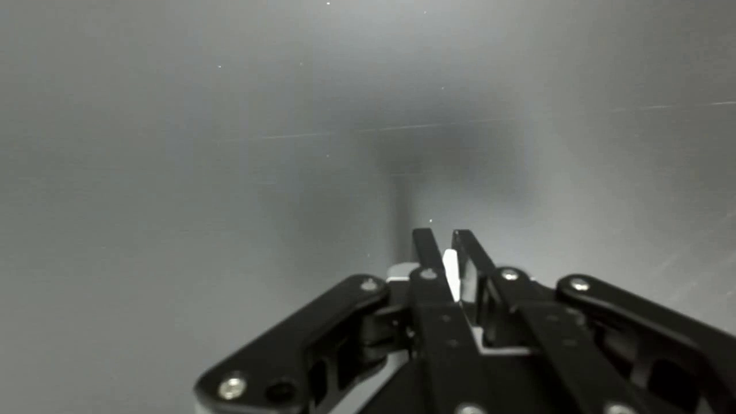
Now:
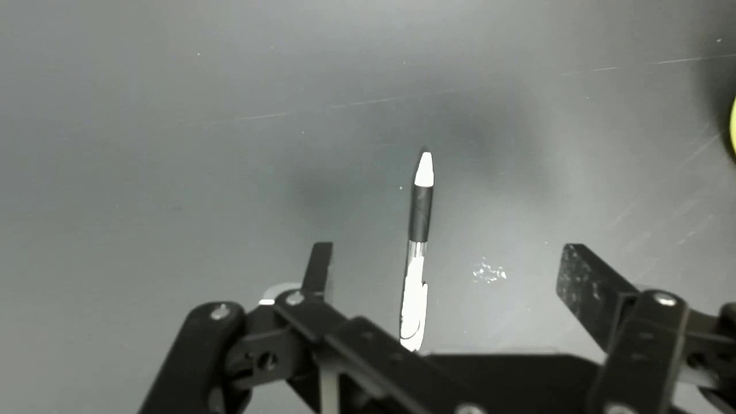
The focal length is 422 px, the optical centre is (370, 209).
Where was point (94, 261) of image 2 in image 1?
[86, 284]
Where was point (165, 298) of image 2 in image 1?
[162, 327]
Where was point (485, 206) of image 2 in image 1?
[519, 246]
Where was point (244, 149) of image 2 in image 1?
[261, 171]
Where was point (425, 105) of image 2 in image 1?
[461, 135]
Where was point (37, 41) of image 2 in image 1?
[40, 43]
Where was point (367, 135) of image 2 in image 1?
[396, 163]
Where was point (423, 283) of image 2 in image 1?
hidden
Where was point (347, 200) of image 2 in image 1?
[370, 231]
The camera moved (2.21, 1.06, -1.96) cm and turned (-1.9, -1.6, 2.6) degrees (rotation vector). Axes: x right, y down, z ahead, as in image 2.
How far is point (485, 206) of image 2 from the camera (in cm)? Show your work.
In image 1: (519, 246)
Lens distortion: small
With the camera's turn undone = (519, 246) rotated by (1.9, 1.6, -2.6) degrees = (533, 225)
Disparity in x = 533 - 485 = 48 px
Pixels from centre = 533 - 370 = 163 px
Depth = (focal length * move right - pixels from centre * move ahead) / disparity = (422 * 2.21 - 163 * (-1.96)) / 48 = (932.62 - (-319.48)) / 48 = 1252.1 / 48 = 26.1 cm
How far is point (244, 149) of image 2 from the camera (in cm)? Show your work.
In image 1: (261, 171)
Lens distortion: small
With the camera's turn undone = (261, 171) rotated by (1.9, 1.6, -2.6) degrees = (271, 162)
Disparity in x = 271 - 244 = 27 px
Pixels from centre = 271 - 370 = -99 px
Depth = (focal length * move right - pixels from centre * move ahead) / disparity = (422 * 2.21 - (-99) * (-1.96)) / 27 = (932.62 - 194.04) / 27 = 738.58 / 27 = 27.4 cm
